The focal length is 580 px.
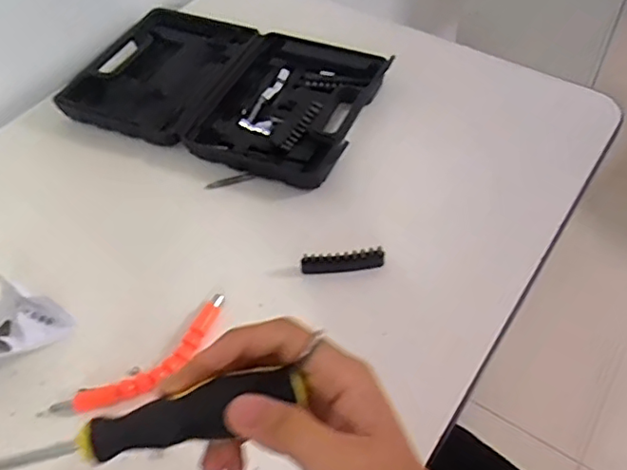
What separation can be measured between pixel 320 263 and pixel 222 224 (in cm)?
11.6

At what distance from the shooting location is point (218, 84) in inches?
26.25

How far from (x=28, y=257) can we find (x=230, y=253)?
19.5cm

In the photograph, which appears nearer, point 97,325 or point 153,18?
point 97,325

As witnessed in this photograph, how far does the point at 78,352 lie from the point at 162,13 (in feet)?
1.482

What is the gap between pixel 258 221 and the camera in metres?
0.575

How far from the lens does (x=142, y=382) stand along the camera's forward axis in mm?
471

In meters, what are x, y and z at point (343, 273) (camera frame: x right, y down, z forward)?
(0.028, 0.035, 0.535)

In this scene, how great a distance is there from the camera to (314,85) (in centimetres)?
65.4

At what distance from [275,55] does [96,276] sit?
329mm

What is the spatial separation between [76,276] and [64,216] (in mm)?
81

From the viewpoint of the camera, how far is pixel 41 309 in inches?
20.52

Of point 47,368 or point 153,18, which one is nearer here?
point 47,368

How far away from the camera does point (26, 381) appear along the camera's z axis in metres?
0.496

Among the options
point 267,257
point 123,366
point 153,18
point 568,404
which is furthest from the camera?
point 568,404

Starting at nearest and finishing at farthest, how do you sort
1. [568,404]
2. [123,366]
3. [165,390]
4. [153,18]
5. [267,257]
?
[165,390], [123,366], [267,257], [153,18], [568,404]

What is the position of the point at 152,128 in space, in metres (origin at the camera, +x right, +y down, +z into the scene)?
(-0.168, -0.112, 0.610)

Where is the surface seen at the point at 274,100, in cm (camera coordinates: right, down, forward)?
(-4.5, -15.4, 65.6)

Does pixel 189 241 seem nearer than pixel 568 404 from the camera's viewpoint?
Yes

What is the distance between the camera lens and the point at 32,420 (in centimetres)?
47.3

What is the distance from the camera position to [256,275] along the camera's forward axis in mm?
537

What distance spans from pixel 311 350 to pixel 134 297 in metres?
0.291

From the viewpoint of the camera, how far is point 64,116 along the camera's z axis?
67.5 centimetres
